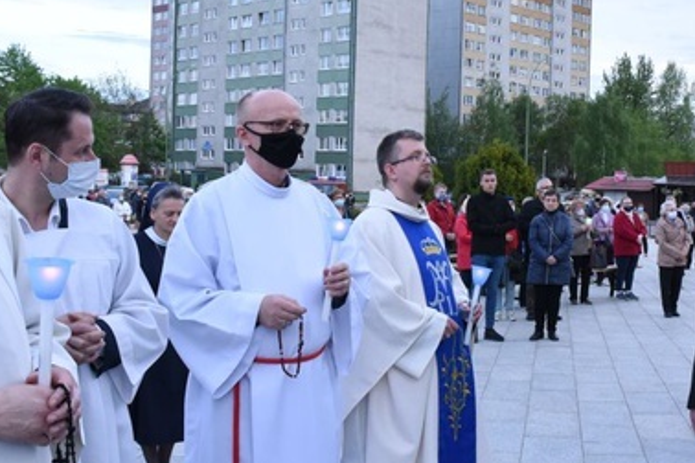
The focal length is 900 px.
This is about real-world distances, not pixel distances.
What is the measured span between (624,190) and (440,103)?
2989cm

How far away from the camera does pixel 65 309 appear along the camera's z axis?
3.46m

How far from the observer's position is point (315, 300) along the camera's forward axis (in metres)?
3.79

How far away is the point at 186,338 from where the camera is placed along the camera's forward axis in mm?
3620

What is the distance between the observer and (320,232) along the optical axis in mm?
3889

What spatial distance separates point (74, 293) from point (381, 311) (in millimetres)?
1391

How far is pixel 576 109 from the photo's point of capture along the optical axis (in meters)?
73.3

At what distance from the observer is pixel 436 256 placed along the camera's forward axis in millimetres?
4605

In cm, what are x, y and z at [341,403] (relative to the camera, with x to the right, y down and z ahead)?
(-2, 77, 410)

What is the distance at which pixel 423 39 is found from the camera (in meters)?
64.9

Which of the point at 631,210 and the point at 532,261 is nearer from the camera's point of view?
the point at 532,261

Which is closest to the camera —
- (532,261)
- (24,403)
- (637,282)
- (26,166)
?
(24,403)

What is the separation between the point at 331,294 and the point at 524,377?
6520 millimetres

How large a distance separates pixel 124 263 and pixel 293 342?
0.73 m

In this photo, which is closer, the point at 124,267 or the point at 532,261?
the point at 124,267

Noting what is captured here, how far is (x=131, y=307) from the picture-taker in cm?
364

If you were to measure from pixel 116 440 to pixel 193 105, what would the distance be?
73.1m

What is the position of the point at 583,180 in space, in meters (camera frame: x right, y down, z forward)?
(19.43, -4.16, 72.38)

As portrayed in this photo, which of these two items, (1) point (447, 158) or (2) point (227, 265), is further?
(1) point (447, 158)

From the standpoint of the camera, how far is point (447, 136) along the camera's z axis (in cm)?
7753

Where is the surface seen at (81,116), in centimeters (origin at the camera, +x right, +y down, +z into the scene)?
(-101, -45, 365)

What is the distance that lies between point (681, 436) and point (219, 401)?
495cm

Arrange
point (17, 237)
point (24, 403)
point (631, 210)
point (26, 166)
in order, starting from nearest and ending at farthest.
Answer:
point (24, 403) → point (17, 237) → point (26, 166) → point (631, 210)
